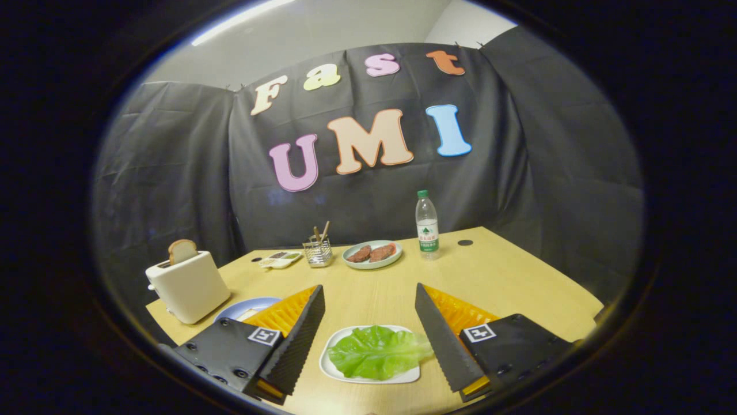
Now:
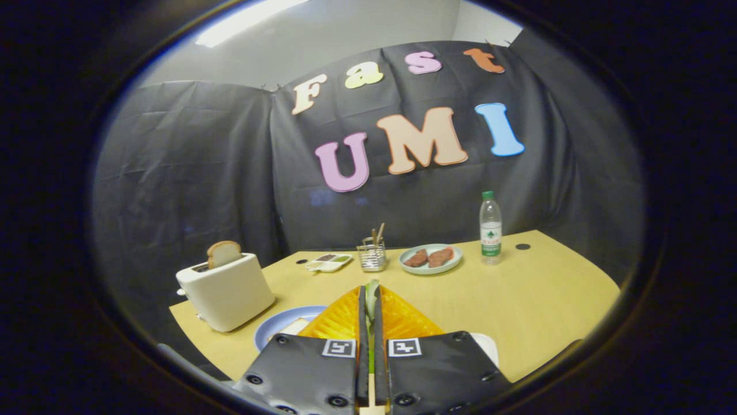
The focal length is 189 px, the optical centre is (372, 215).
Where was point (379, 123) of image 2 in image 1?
[329, 125]
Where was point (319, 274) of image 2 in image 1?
[270, 270]
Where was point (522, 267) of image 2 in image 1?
[461, 261]
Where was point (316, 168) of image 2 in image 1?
[270, 169]
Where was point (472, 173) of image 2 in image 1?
[418, 172]
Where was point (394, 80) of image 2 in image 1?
[350, 83]
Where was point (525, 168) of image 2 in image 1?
[471, 167]
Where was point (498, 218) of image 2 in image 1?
[433, 215]
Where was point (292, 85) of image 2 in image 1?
[254, 86]
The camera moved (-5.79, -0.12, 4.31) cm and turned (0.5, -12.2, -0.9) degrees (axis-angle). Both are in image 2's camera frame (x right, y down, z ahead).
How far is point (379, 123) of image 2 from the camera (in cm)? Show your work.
Match in image 1: (329, 125)
Lens distortion: too large to triangulate
Depth ≈ 85.6 cm
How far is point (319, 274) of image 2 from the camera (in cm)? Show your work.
Match in image 1: (270, 270)
Lens distortion: too large to triangulate
Depth ≈ 62.8 cm
